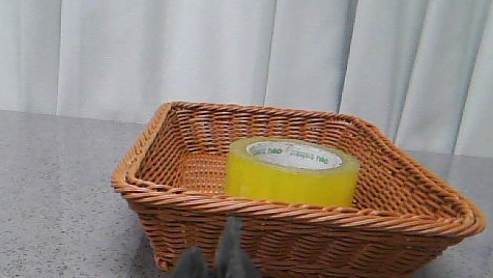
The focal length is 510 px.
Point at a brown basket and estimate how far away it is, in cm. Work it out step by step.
Location: (302, 243)
Edge pixels: (112, 180), (478, 209)
Span in pixels = √((478 - 112)² + (209 - 180)²) = 367 px
Actual span ≈ 23.9 cm
Distance from the camera = focal length × actual span / span in pixels = 510 × 23.9 / 367 = 33.2 cm
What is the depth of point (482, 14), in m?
0.752
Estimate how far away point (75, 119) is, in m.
0.781
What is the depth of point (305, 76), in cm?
76.3
